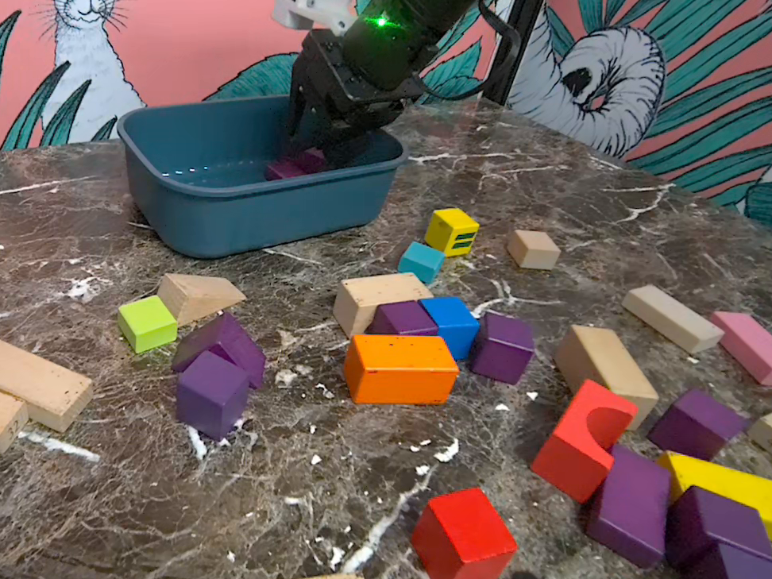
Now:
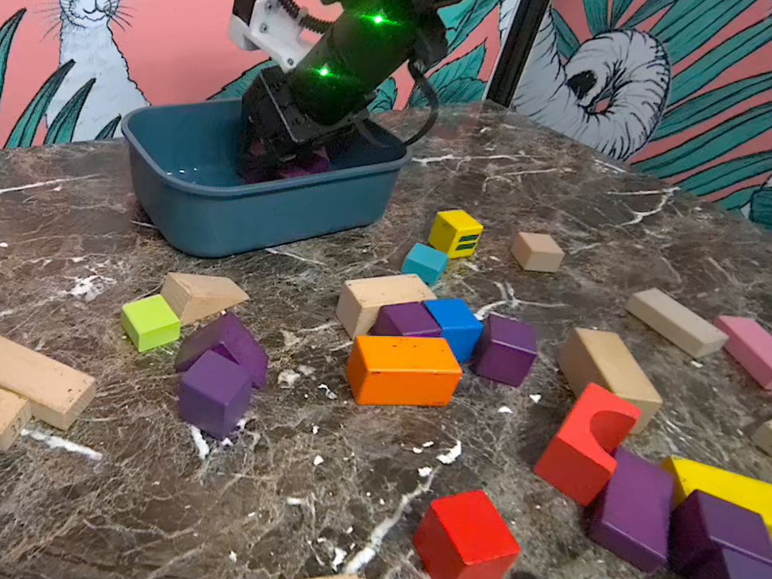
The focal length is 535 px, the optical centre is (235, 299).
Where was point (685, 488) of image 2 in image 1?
[682, 483]
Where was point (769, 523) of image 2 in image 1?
[765, 518]
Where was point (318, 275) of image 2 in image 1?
[315, 274]
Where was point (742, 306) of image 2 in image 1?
[737, 301]
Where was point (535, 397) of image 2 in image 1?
[532, 394]
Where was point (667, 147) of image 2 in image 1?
[662, 144]
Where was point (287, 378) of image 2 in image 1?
[285, 378]
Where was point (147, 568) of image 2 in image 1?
[145, 569]
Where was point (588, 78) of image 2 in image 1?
[583, 75]
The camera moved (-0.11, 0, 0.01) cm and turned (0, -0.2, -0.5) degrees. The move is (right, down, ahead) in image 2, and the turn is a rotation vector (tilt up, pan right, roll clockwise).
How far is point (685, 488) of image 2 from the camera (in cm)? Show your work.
Match in image 1: (682, 483)
Lens distortion: small, but non-square pixels can throw off triangulation
Depth ≈ 28.1 cm
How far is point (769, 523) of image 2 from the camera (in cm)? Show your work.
Match in image 1: (765, 518)
Lens distortion: small, but non-square pixels can throw off triangulation
Depth ≈ 27.3 cm
